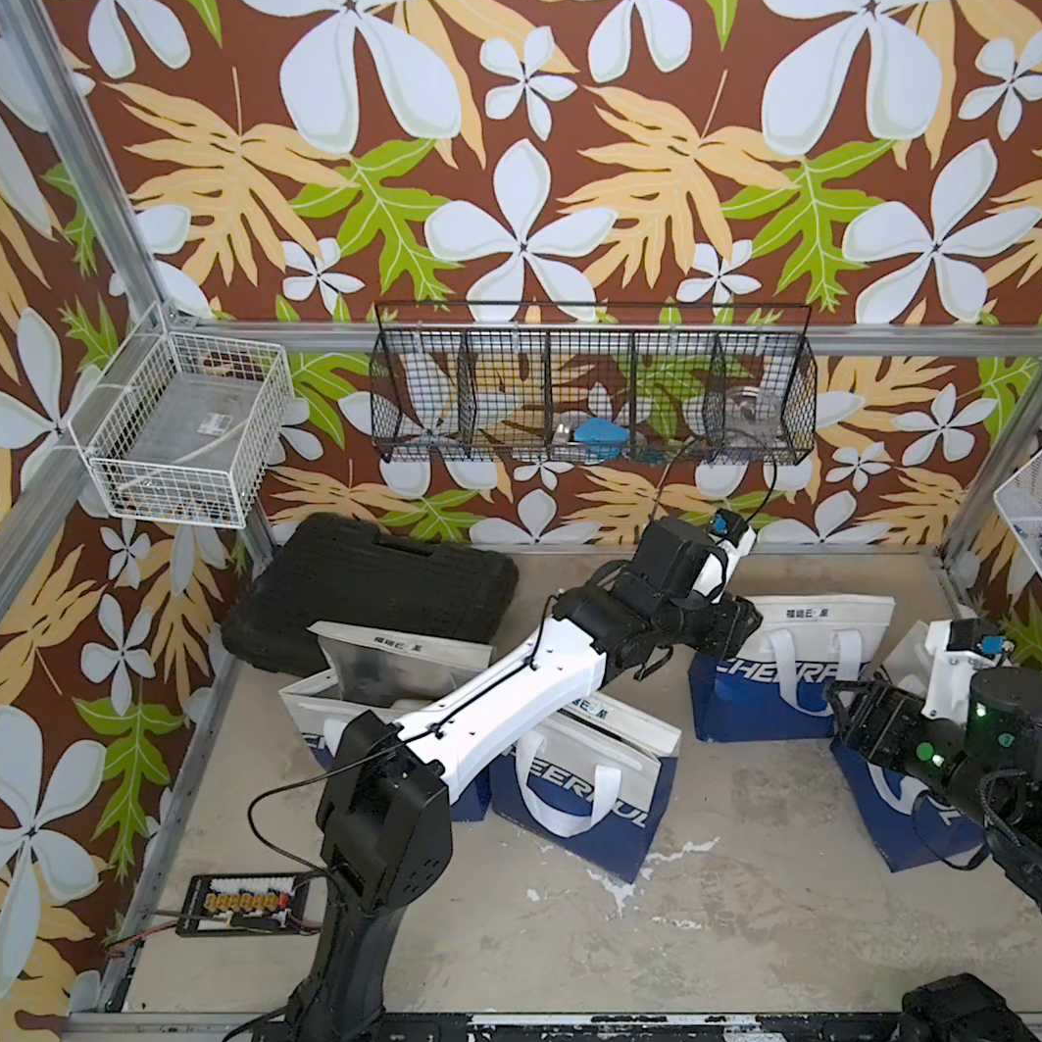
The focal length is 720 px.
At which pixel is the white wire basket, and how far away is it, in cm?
(181, 426), 86.4 cm
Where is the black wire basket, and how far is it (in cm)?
(487, 383), 99.7 cm
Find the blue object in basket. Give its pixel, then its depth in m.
(600, 436), 0.966 m
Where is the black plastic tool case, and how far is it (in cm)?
(330, 571), 112.2 cm
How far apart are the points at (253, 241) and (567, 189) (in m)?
0.387
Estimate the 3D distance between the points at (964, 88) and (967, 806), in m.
0.738
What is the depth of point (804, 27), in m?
0.709
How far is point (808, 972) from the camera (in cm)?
81.9
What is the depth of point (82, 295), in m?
0.805
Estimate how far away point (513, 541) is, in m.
1.277
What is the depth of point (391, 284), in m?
0.911
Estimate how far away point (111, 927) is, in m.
0.862
